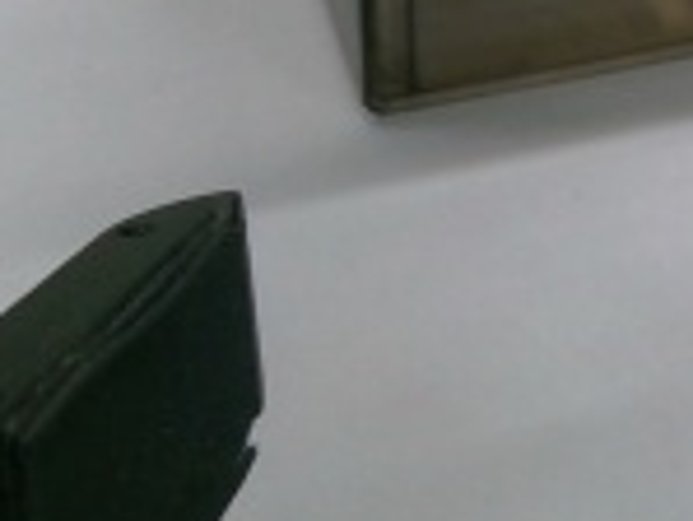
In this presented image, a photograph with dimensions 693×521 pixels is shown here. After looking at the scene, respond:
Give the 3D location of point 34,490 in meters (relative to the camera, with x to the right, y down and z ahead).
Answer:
(-0.018, 0.014, 0.068)

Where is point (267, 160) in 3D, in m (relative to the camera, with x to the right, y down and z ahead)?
(-0.014, -0.019, 0.202)

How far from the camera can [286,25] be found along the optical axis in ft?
0.737

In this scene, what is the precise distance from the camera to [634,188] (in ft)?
0.630

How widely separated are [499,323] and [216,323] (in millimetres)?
93

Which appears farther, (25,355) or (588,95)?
(588,95)

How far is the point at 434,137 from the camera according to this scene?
0.203 meters

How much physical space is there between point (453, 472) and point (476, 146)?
6.9 cm

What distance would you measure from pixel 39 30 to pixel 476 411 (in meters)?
0.126

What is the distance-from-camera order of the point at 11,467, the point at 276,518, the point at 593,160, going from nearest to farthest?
the point at 11,467 → the point at 276,518 → the point at 593,160

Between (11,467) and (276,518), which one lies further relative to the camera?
(276,518)

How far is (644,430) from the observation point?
0.162 m

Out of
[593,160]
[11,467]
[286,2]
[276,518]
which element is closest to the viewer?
[11,467]

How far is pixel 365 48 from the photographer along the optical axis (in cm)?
19.2

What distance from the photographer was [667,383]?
16.7cm

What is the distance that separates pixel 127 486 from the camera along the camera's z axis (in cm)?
7.8

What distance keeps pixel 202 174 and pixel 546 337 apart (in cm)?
7.2

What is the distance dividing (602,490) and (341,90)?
0.099 meters

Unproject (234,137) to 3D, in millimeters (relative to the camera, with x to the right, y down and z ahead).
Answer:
(-21, -24, 206)

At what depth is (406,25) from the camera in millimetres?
189

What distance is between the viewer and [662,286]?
17.9 cm

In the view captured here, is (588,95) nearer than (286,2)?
Yes
